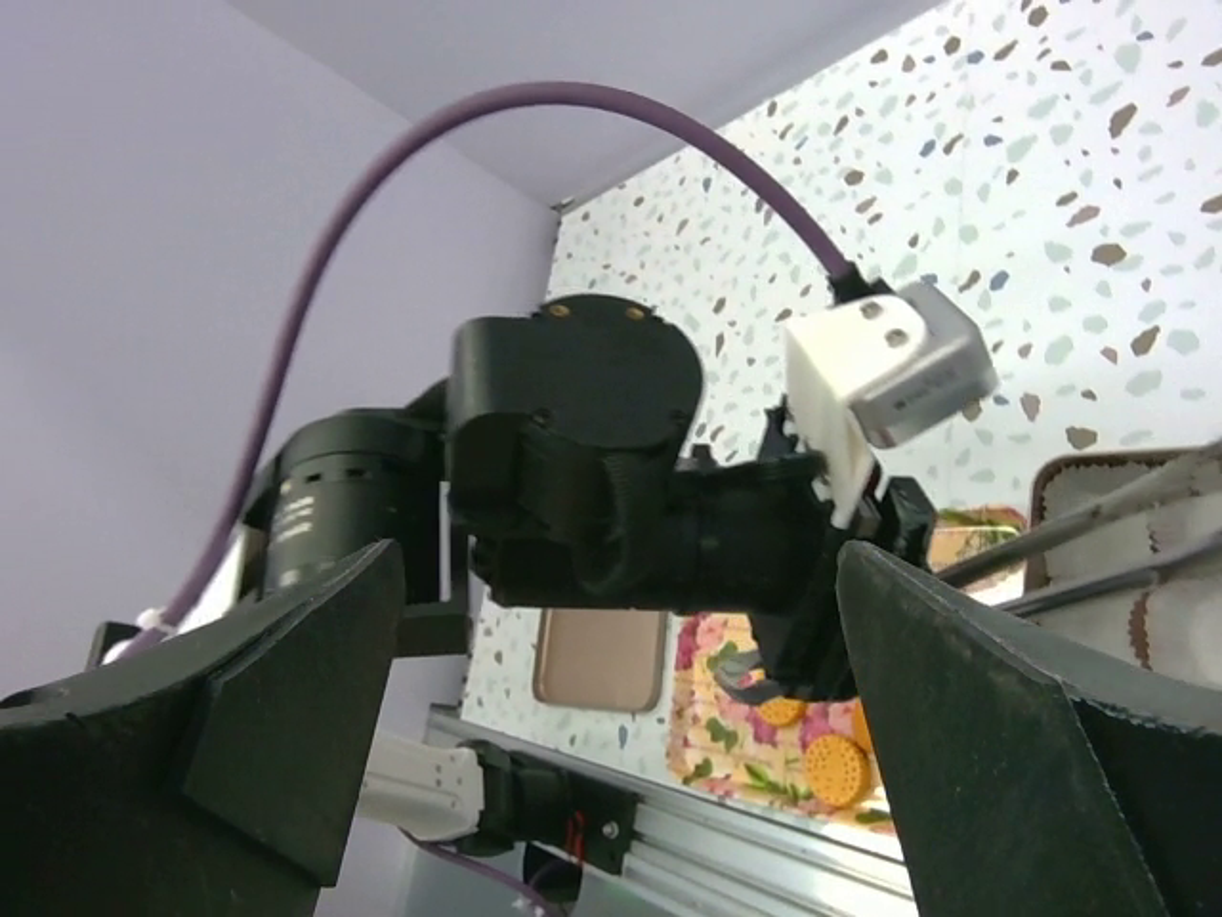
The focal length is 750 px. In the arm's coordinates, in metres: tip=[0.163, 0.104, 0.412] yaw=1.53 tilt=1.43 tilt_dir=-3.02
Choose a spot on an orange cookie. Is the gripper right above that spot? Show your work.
Orange cookie: at (837, 765)
Spot straight below the gripper: (1201, 744)
Offset right in the image ~ -0.210 m
Offset up in the image ~ 0.005 m, after correcting for the viewing angle (in raw pixels, the point is below the landing spot)
Image right, in the arm's axes = (cos(yaw), sin(yaw)) = (cos(1.53), sin(1.53)) = (0.041, 0.999)
Image up, in the arm's axes = (-sin(yaw), cos(yaw)) = (-0.999, 0.041)
Move = offset right * image right + offset up * image up = -0.210 * (0.041, 0.999) + 0.005 * (-0.999, 0.041) = (-0.014, -0.210) m
Target = tip + move = (0.163, 0.104) + (-0.014, -0.210) = (0.149, -0.106) m
Length of the move = sqrt((-0.014)**2 + (-0.210)**2) = 0.210 m
Lined up (within 0.02 m)? 0.210 >= 0.02, so no
